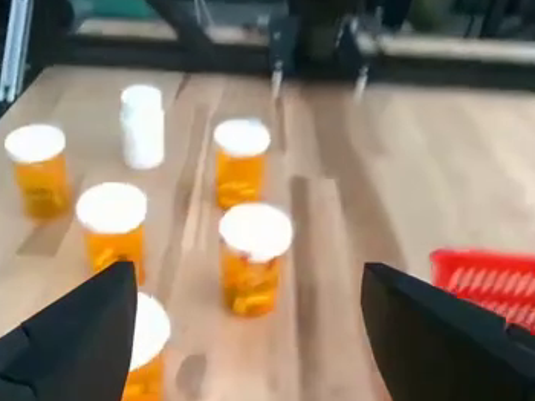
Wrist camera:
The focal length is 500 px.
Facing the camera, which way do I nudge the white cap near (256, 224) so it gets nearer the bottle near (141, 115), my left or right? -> right
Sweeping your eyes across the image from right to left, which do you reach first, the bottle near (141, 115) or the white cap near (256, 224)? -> the white cap
